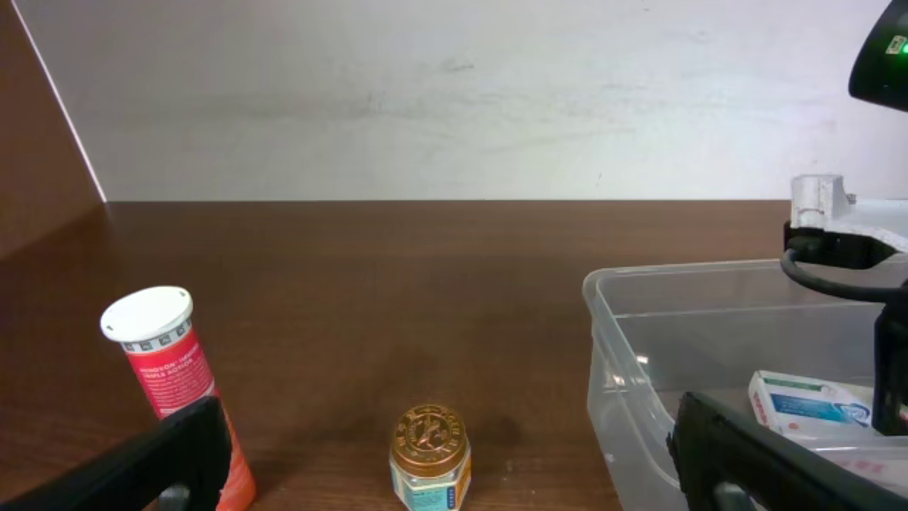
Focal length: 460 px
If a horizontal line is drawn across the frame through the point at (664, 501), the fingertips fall above it.
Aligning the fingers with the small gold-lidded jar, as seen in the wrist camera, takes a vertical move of 12 cm down.
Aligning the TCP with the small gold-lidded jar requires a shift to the left.
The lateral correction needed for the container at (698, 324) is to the right.
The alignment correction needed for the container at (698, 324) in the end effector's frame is 17 cm right and 11 cm down.
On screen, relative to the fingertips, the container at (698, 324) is higher.
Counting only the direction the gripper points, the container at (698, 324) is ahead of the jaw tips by 19 cm.
